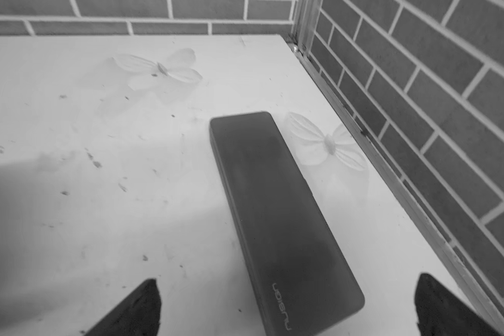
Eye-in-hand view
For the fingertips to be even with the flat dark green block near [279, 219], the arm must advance 4 in.
